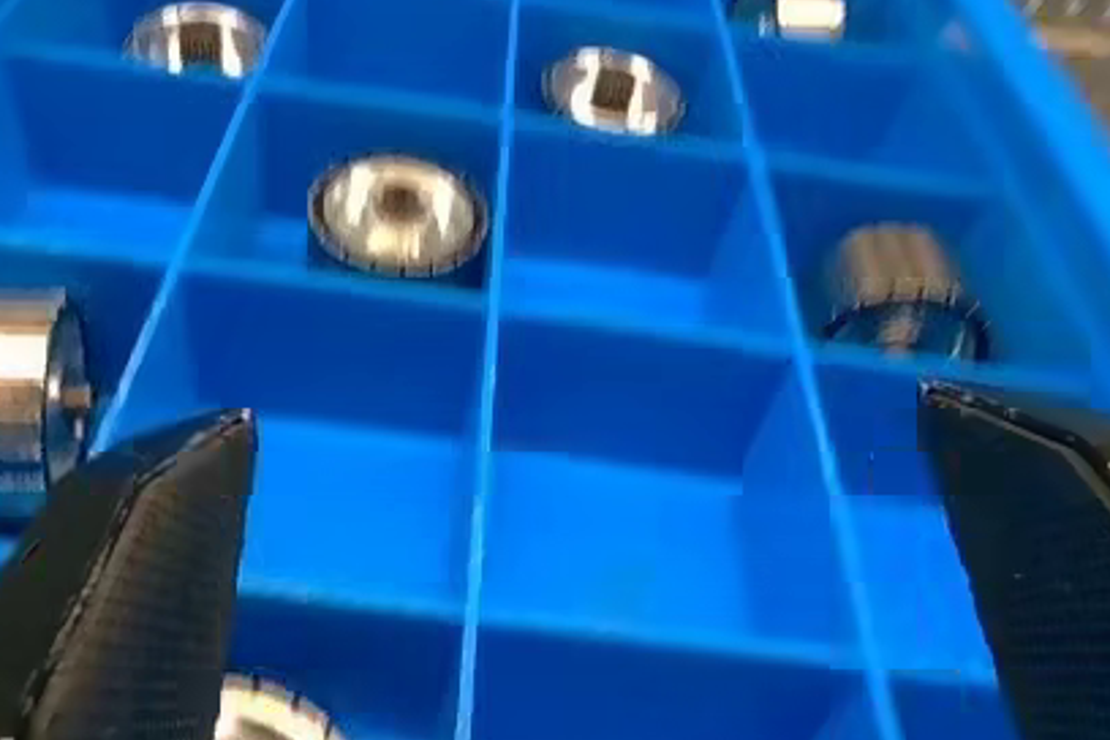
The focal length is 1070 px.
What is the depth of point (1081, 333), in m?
0.19
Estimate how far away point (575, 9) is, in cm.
25.7
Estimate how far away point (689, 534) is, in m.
0.19
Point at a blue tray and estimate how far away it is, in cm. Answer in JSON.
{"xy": [599, 550], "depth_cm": 18.7}
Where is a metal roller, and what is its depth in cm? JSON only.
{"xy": [901, 303], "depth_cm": 20.1}
